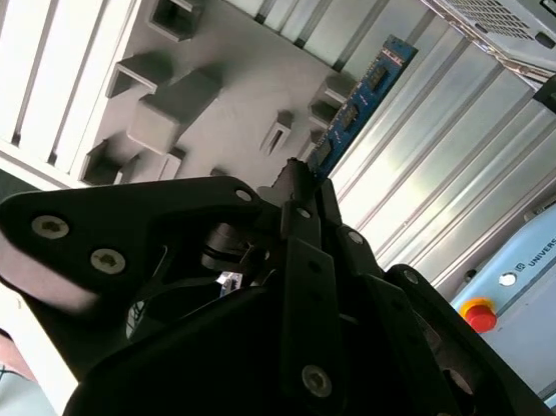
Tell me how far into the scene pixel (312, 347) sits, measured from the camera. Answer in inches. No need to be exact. 3 inches
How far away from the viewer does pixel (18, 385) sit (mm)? 1698 millimeters
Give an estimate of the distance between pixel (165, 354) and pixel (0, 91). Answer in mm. 432 millimeters
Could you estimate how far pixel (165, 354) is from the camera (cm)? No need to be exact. 6 centimeters
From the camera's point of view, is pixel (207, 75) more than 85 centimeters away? nope
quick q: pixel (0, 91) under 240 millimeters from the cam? nope
